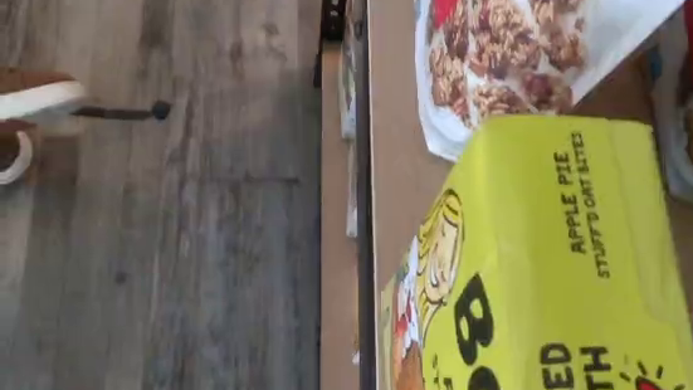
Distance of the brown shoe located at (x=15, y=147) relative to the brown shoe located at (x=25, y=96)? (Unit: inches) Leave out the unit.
5.6
